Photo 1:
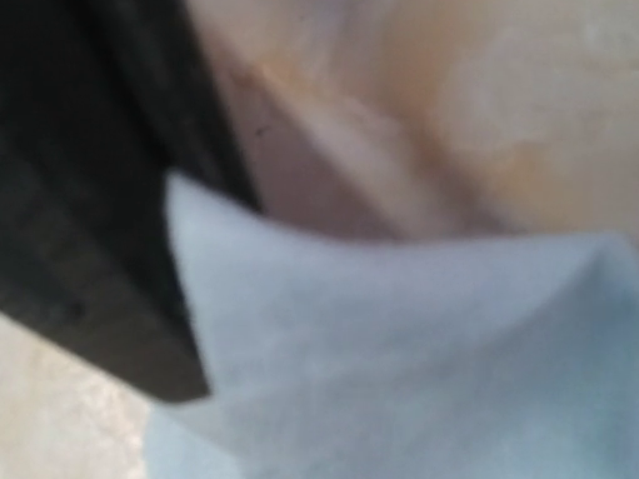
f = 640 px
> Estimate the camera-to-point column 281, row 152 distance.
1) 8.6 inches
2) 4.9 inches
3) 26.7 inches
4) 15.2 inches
2) 4.9 inches
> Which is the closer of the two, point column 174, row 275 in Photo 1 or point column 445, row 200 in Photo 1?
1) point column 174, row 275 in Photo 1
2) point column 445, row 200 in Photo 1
1) point column 174, row 275 in Photo 1
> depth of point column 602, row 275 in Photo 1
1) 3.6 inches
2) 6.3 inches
1) 3.6 inches
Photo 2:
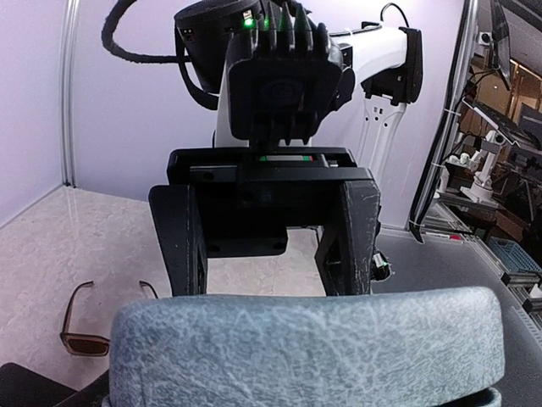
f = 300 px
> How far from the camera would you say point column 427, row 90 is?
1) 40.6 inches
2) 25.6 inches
2) 25.6 inches
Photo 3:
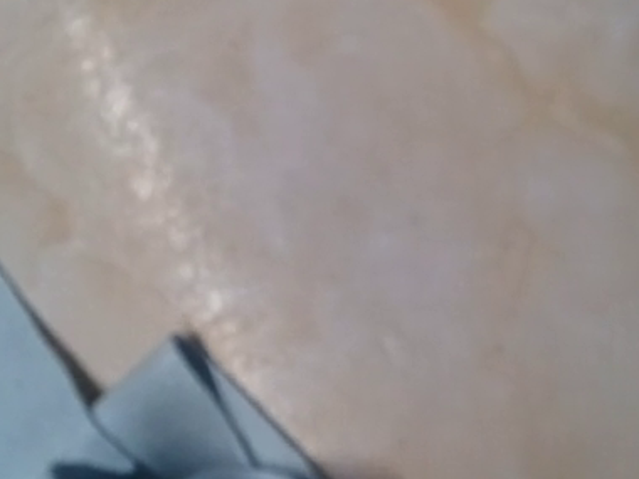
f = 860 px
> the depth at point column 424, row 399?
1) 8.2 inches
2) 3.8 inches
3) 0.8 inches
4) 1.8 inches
2) 3.8 inches
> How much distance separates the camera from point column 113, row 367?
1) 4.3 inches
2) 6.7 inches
1) 4.3 inches
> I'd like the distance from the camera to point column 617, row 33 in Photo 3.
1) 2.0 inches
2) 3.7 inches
2) 3.7 inches
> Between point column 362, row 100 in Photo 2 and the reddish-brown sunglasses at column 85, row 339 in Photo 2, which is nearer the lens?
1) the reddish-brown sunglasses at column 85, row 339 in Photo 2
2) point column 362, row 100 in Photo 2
1) the reddish-brown sunglasses at column 85, row 339 in Photo 2
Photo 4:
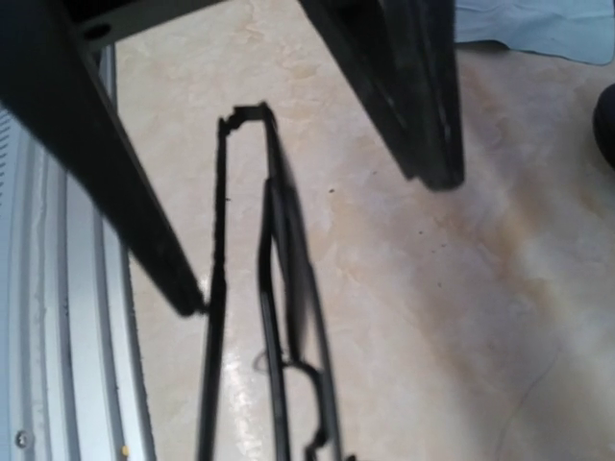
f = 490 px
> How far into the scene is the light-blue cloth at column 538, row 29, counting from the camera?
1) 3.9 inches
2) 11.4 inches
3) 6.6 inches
2) 11.4 inches
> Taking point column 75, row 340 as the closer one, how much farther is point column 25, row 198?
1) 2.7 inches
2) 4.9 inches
1) 2.7 inches
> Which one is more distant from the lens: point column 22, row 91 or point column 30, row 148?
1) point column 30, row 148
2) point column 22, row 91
1) point column 30, row 148
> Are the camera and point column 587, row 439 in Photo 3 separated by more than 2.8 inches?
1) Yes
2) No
1) Yes
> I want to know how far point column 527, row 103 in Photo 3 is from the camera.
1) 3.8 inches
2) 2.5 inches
1) 3.8 inches
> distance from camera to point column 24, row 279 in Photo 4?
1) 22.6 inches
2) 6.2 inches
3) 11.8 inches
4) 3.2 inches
3) 11.8 inches
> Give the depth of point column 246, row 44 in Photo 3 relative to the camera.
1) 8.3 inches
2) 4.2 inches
2) 4.2 inches
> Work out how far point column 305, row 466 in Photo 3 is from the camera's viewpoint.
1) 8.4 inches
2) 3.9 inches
2) 3.9 inches
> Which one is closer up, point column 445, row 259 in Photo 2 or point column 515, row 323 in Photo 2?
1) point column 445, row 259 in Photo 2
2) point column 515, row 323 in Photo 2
2) point column 515, row 323 in Photo 2
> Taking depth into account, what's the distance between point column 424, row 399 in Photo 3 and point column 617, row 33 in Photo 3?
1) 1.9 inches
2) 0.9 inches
1) 1.9 inches
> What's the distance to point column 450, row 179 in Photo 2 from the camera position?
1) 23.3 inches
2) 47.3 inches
2) 47.3 inches
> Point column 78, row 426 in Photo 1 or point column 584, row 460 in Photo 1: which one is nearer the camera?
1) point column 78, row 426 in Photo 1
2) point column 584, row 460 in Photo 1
2) point column 584, row 460 in Photo 1
